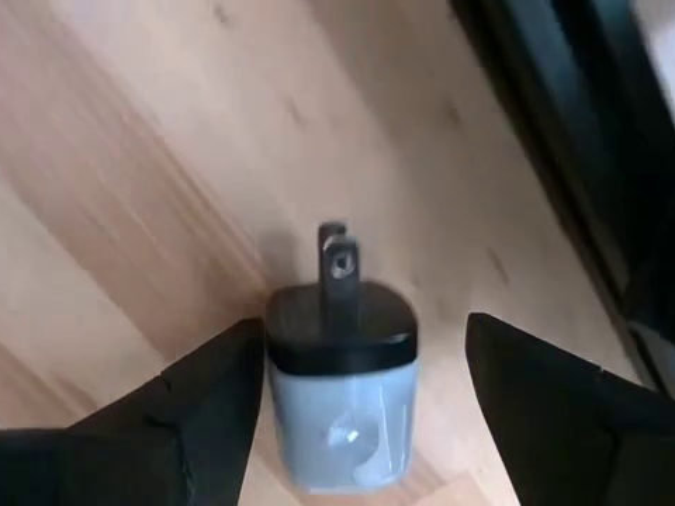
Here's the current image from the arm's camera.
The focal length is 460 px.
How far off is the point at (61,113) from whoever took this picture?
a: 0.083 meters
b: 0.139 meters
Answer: a
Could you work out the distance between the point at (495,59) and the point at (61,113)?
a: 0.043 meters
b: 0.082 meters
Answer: b
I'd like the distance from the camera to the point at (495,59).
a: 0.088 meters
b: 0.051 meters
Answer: a
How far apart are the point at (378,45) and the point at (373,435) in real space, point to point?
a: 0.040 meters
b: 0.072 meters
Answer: b
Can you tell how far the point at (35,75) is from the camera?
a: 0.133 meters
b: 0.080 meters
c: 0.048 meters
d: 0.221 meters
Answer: b
